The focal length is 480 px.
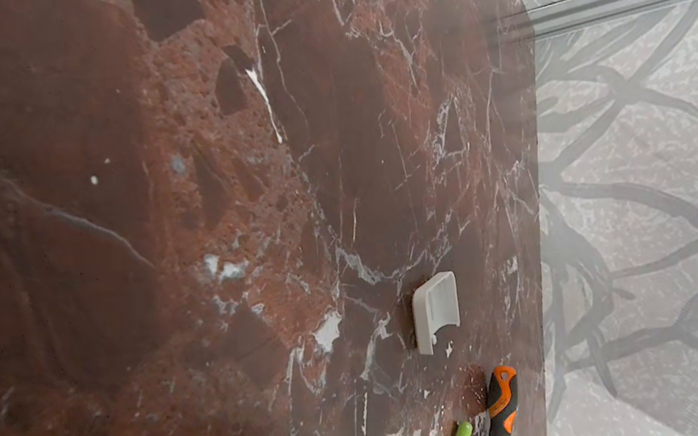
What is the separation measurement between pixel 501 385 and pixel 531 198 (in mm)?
318

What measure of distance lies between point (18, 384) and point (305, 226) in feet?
0.38

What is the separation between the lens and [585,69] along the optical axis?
2.431 ft

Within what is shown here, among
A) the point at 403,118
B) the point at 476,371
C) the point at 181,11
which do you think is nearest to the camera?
the point at 181,11

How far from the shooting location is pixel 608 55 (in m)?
0.73

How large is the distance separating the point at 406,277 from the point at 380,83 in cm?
10.3

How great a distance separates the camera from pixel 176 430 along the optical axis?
13.7cm

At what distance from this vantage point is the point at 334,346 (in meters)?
0.21

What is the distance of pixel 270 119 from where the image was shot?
0.19 metres

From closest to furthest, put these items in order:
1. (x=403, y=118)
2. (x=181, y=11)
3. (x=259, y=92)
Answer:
(x=181, y=11)
(x=259, y=92)
(x=403, y=118)

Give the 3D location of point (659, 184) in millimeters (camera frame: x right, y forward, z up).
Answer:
(444, 673, 42)

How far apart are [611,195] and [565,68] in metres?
0.20

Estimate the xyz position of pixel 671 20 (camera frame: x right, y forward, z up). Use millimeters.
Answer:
(455, 691, 255)

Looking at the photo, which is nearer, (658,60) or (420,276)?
(420,276)

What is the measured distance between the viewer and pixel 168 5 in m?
0.15

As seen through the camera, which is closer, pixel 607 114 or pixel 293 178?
pixel 293 178

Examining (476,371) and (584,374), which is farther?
(584,374)

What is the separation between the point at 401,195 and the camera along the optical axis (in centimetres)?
28.8

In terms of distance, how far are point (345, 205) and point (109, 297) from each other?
0.407ft

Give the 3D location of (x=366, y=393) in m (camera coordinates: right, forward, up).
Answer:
(0.009, 0.232, -0.083)

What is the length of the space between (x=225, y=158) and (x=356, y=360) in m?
0.11

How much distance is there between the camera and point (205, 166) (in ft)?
0.53

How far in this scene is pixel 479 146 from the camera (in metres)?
0.44
